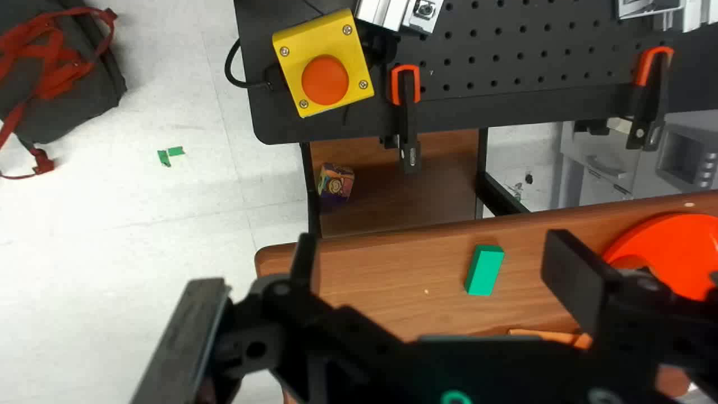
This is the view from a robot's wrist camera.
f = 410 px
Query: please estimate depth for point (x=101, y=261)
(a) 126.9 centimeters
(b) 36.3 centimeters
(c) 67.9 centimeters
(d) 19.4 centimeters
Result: (a) 126.9 centimeters
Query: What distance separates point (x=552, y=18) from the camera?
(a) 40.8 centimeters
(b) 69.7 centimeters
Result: (a) 40.8 centimeters
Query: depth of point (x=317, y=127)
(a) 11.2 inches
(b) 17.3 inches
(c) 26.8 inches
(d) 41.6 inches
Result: (b) 17.3 inches
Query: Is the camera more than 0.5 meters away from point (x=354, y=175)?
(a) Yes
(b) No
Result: (a) Yes
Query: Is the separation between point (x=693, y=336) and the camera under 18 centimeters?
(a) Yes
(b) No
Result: (a) Yes
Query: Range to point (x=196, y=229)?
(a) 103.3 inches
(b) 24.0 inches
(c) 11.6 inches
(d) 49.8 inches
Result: (d) 49.8 inches
